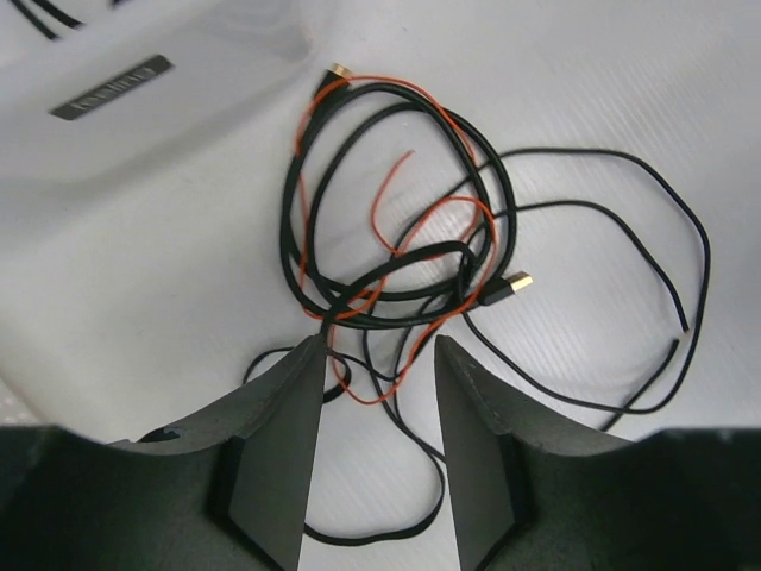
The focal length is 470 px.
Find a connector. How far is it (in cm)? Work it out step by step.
Pixel: (497, 288)
Endpoints: (479, 298), (527, 273)
Size in pixels = sqrt((527 - 479)**2 + (298 - 273)**2) = 54 px
Physical size ~ 3.1 cm
Distance = focal length * physical size / size in pixels = 470 * 3.1 / 54 = 27.0 cm
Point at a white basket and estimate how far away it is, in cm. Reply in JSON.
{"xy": [112, 92], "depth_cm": 17.1}
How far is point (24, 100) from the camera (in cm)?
14.5
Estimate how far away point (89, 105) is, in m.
0.173
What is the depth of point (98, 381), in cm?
27.8
